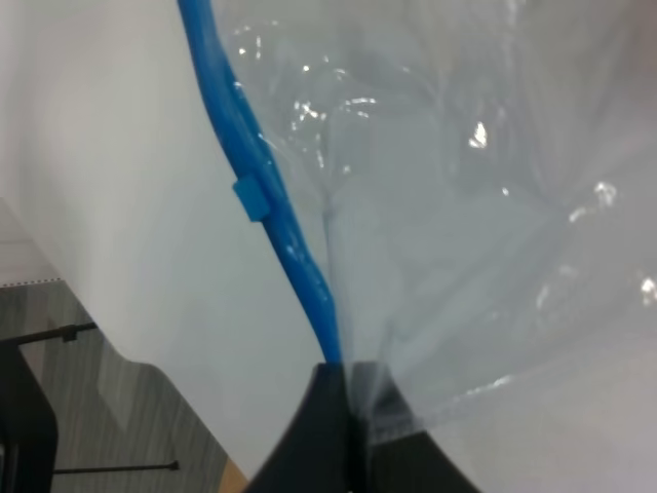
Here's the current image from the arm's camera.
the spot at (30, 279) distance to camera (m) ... 1.30
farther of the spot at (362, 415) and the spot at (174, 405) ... spot at (174, 405)
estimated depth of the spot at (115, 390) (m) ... 2.02
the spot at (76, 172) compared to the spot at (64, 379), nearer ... spot at (76, 172)
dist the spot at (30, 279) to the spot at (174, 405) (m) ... 0.62
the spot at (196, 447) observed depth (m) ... 1.69
